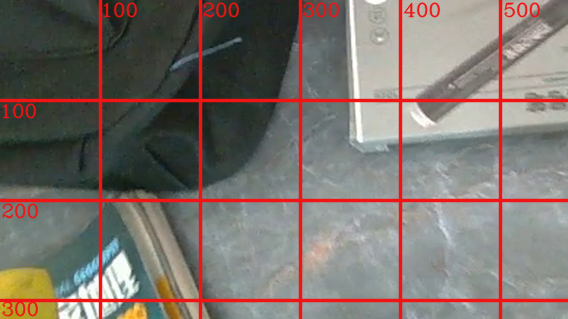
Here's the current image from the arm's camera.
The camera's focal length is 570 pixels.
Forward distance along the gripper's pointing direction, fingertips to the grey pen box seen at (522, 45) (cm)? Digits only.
16.3
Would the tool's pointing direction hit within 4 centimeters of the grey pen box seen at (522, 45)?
No
